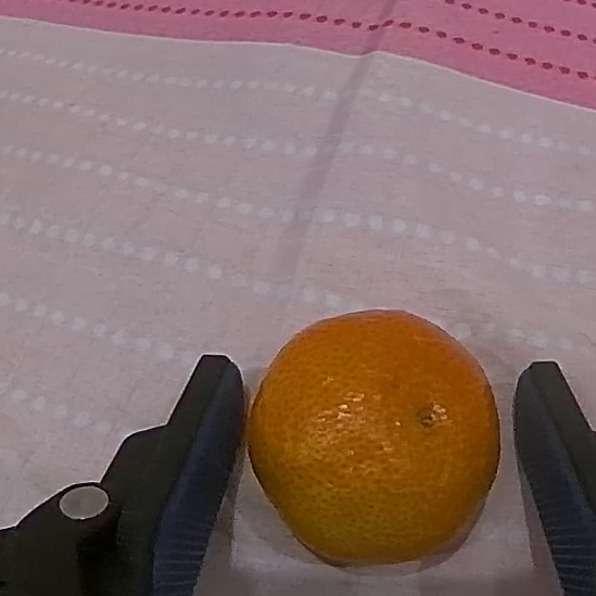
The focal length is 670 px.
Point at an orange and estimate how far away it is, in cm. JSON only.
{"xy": [375, 419], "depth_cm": 9.4}
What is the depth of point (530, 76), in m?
0.18
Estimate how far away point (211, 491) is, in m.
0.09
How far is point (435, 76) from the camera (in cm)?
18.2
